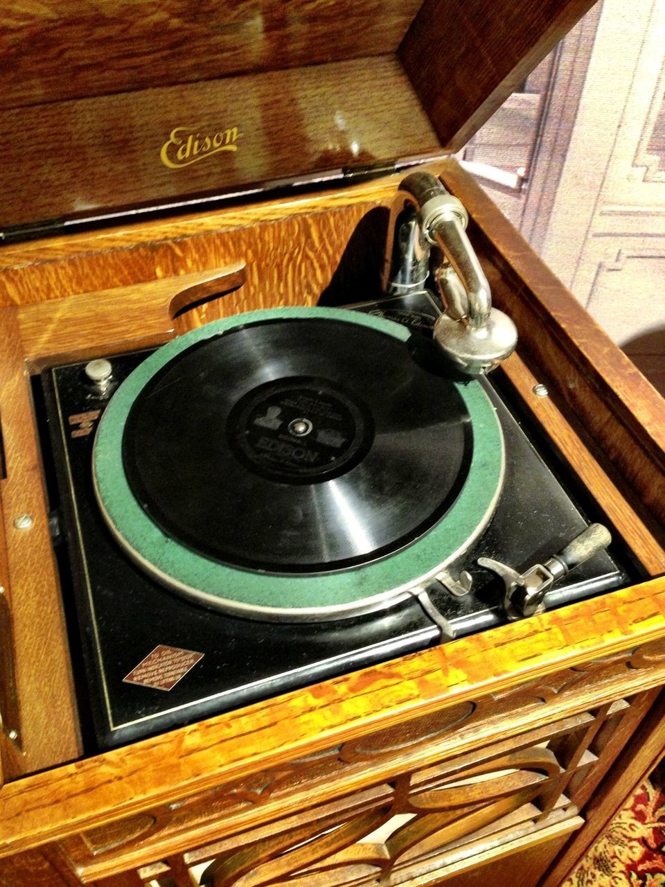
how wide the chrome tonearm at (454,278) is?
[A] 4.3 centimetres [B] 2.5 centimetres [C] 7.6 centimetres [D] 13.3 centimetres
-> C
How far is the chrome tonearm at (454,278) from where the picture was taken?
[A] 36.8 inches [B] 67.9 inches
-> A
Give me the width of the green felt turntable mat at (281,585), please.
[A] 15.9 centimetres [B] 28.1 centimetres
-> B
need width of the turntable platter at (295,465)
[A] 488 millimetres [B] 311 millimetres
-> B
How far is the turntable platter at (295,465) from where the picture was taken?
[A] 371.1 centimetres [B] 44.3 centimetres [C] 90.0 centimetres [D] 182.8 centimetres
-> C
